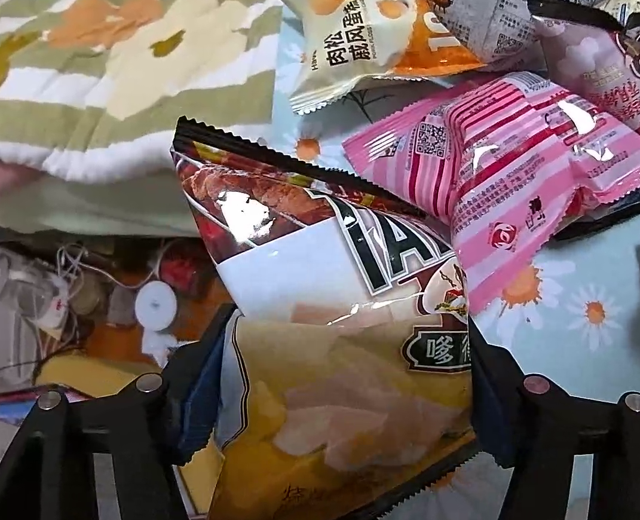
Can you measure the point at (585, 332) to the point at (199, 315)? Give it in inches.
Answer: roughly 36.6 in
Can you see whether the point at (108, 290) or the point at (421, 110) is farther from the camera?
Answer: the point at (108, 290)
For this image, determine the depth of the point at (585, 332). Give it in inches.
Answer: roughly 6.3 in
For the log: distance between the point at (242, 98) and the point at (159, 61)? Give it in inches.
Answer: roughly 7.4 in
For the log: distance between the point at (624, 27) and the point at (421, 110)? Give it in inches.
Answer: roughly 4.8 in
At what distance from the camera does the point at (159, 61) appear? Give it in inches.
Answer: roughly 19.0 in
